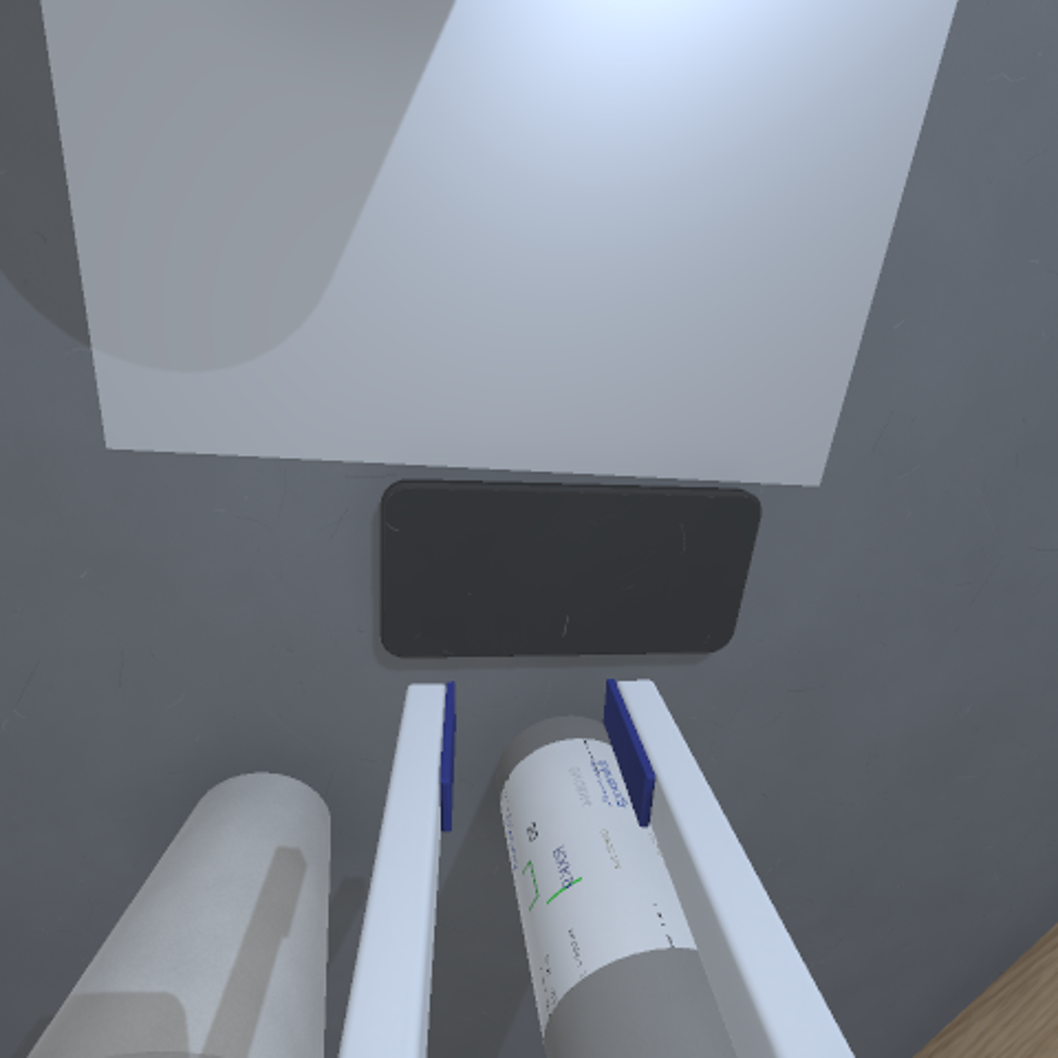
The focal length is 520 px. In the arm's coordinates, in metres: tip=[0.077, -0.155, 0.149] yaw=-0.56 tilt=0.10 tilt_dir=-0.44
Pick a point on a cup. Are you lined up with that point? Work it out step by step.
Cup: pixel (217, 940)
Where the gripper would land: (474, 527)
Offset right in the image ~ -0.084 m
Offset up in the image ~ -0.103 m
Image right, in the arm's axes = (cos(yaw), sin(yaw)) = (cos(-0.56), sin(-0.56)) = (0.847, -0.531)
Image up, in the arm's axes = (-sin(yaw), cos(yaw)) = (0.531, 0.847)
Move = offset right * image right + offset up * image up = -0.084 * (0.847, -0.531) + (-0.103) * (0.531, 0.847) = (-0.126, -0.043) m
New position = tip + move = (0.077, -0.155) + (-0.126, -0.043) = (-0.049, -0.198) m
Length of the move = sqrt((-0.126)**2 + (-0.043)**2) = 0.133 m
Lined up (within 0.02 m)? 0.133 >= 0.02, so no
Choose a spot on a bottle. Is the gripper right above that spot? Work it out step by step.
Bottle: pixel (600, 907)
Where the gripper would land: (474, 527)
Offset right in the image ~ 0.029 m
Offset up in the image ~ -0.097 m
Image right, in the arm's axes = (cos(yaw), sin(yaw)) = (cos(-0.56), sin(-0.56)) = (0.847, -0.531)
Image up, in the arm's axes = (-sin(yaw), cos(yaw)) = (0.531, 0.847)
Move = offset right * image right + offset up * image up = 0.029 * (0.847, -0.531) + (-0.097) * (0.531, 0.847) = (-0.027, -0.098) m
New position = tip + move = (0.077, -0.155) + (-0.027, -0.098) = (0.050, -0.253) m
Length of the move = sqrt((-0.027)**2 + (-0.098)**2) = 0.102 m
Lined up (within 0.02 m)? 0.102 >= 0.02, so no
